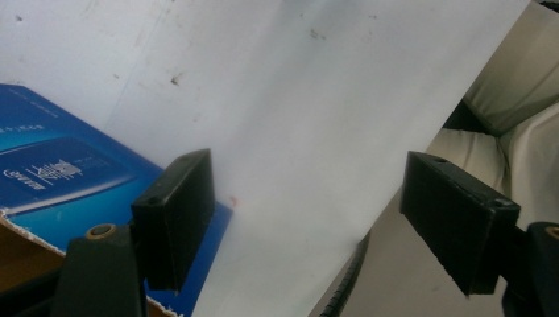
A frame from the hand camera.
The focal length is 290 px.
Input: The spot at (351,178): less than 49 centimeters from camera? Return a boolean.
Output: true
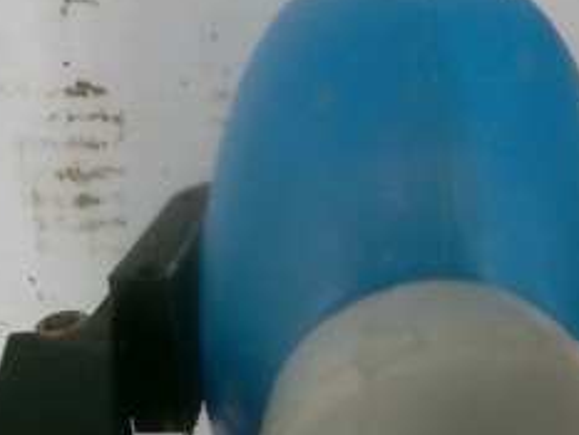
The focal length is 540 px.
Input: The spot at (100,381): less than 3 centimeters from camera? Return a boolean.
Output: false
